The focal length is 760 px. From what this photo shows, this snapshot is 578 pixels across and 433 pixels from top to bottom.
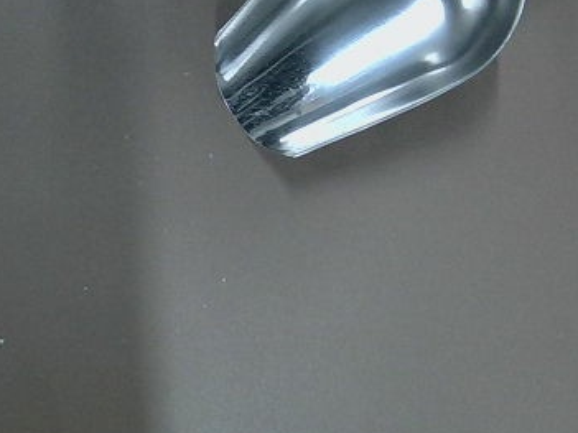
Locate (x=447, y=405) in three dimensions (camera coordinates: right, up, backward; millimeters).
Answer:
(80, -96, -395)

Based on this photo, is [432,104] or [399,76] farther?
[432,104]

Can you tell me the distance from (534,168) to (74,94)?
23.4cm

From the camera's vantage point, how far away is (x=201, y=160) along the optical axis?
384 millimetres

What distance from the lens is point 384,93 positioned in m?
0.362

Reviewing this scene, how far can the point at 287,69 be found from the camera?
0.366 meters

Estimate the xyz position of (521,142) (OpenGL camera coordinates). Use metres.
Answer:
(0.115, 0.037, -0.390)

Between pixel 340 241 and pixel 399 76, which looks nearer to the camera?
pixel 399 76

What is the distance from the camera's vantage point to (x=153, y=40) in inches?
14.94

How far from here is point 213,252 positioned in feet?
1.267

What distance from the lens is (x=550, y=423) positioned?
39.8cm

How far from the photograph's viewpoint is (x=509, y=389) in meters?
0.396

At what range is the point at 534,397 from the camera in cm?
39.7

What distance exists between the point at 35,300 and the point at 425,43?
231 millimetres

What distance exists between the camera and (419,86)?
0.356 m

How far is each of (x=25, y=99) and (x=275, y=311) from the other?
16.7 cm

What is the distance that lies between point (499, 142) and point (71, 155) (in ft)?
0.708

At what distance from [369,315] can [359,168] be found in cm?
7.5

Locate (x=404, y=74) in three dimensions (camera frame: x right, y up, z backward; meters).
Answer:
(0.054, 0.066, -0.362)

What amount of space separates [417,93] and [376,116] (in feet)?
0.069
